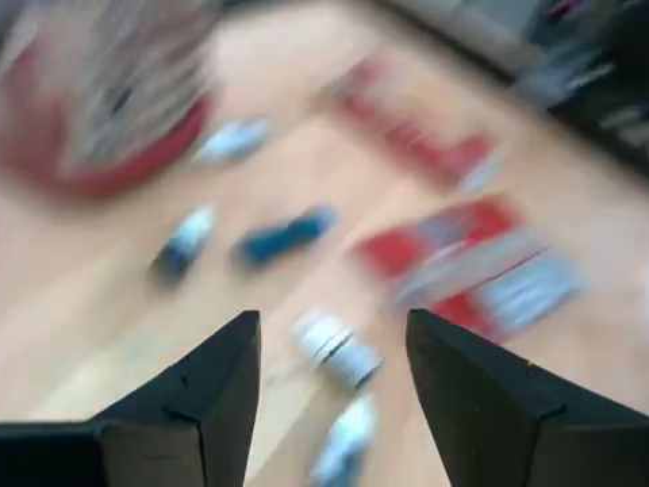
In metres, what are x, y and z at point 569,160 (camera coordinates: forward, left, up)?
(0.512, -0.274, 0.093)

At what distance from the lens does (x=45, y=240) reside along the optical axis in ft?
0.757

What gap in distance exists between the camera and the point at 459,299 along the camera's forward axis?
293mm

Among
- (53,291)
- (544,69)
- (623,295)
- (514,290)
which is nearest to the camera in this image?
(53,291)

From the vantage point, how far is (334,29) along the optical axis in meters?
0.520

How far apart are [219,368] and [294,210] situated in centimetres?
24.3

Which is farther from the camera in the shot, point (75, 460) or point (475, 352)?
point (475, 352)

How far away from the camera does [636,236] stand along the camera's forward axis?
17.91 inches

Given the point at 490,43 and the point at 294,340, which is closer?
the point at 294,340

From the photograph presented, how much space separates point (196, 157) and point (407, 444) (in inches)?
9.06

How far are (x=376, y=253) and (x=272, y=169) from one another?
0.333 ft

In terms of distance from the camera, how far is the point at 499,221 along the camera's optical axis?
14.40 inches

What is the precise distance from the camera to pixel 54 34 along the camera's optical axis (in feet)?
0.599

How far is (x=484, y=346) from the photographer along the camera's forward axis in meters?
0.084

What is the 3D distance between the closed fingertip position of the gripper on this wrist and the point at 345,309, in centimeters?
16.7

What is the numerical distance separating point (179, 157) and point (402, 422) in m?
0.225

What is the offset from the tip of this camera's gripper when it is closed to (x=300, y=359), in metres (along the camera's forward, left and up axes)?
(0.132, 0.015, -0.044)

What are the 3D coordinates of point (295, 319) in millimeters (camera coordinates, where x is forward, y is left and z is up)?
(257, 18, -45)

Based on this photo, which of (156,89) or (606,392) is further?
(606,392)

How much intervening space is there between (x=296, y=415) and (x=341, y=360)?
36 mm

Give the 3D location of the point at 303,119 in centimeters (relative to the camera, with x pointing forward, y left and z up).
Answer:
(38.5, 1.9, 10.8)

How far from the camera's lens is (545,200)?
43.9cm

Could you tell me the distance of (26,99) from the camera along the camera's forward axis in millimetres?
210

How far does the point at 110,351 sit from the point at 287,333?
0.309 ft

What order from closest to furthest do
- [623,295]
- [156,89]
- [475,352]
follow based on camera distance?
[475,352] < [156,89] < [623,295]

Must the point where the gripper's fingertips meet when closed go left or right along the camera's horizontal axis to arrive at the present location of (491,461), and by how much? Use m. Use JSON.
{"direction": "right", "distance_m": 0.025}

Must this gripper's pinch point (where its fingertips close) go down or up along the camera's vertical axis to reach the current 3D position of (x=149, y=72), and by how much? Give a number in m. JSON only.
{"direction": "up", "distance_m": 0.113}
